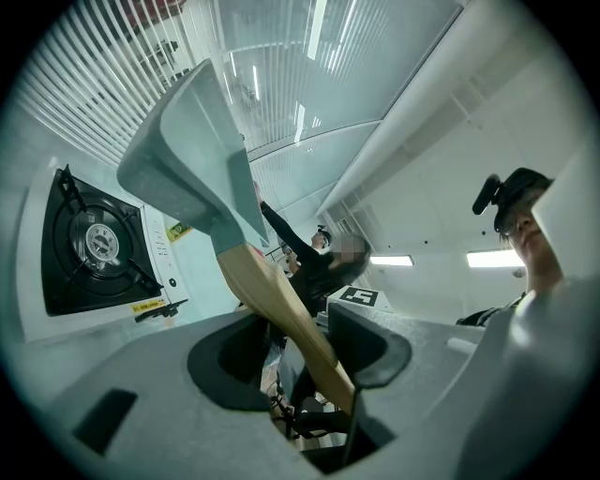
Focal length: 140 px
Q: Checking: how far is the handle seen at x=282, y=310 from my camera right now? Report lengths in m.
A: 0.085 m.
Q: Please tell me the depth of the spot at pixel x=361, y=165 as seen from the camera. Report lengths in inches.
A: 68.2 in.
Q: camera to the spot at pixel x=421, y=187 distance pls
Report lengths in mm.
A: 1689 mm.
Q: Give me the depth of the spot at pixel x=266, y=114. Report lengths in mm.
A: 499 mm.
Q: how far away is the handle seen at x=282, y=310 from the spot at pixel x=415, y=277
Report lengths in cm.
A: 376.3 cm.
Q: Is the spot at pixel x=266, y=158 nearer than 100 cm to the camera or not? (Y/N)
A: Y.
